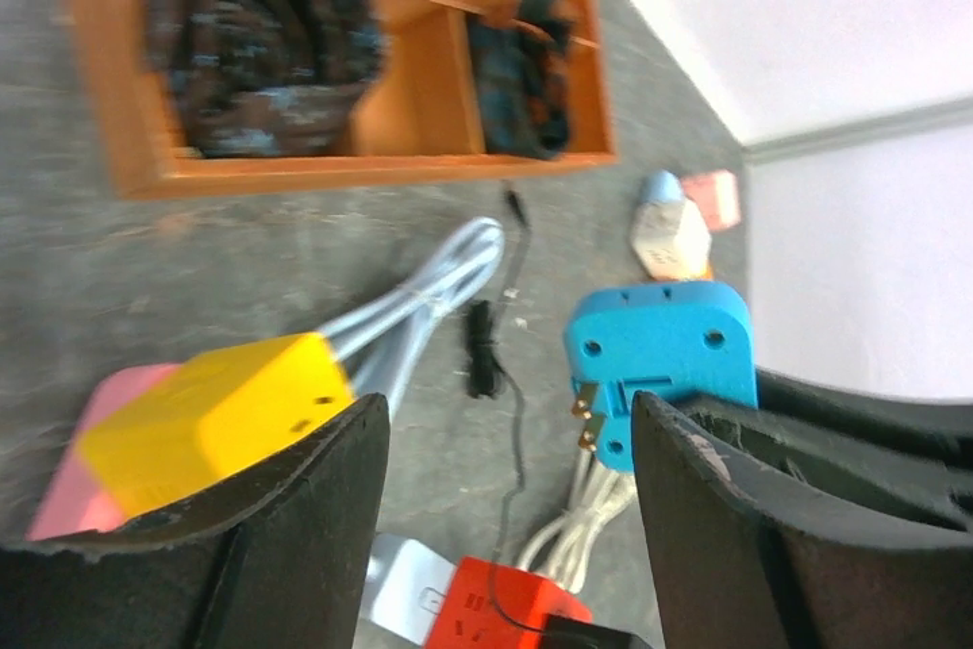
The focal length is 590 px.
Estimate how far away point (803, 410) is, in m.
0.186
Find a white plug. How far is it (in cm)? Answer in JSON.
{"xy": [670, 237], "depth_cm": 55.7}
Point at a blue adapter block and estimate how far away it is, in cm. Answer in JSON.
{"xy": [658, 337], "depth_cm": 17.2}
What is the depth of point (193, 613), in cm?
5.8
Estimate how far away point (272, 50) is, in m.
0.242
